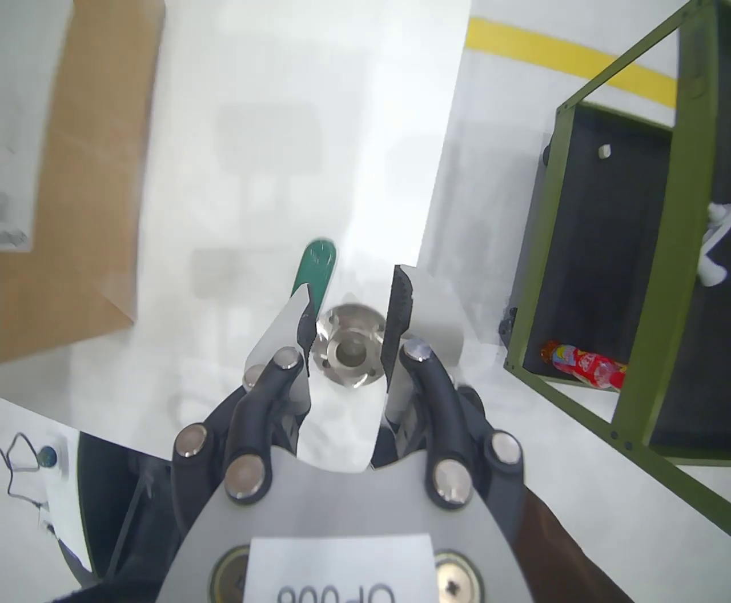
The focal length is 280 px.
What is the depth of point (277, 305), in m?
0.188
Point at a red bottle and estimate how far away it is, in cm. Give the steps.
Location: (582, 362)
Endpoints: (577, 379), (587, 351)
Size in pixels = √((587 - 577)² + (379 - 351)²) = 30 px
True size ≈ 6.0 cm
Distance from the camera = focal length × true size / size in pixels = 280 × 6.0 / 30 = 56.0 cm
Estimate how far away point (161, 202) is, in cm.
18.5
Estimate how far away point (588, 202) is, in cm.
61.1
